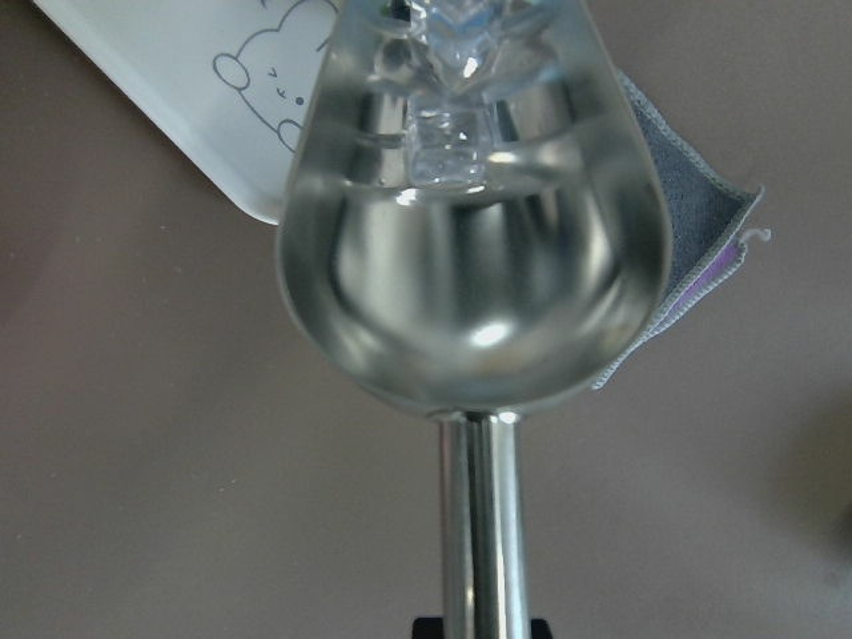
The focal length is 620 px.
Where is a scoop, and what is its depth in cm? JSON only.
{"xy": [474, 300], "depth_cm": 13.5}
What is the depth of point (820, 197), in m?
0.32
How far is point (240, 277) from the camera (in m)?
0.31
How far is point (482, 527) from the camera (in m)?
0.11
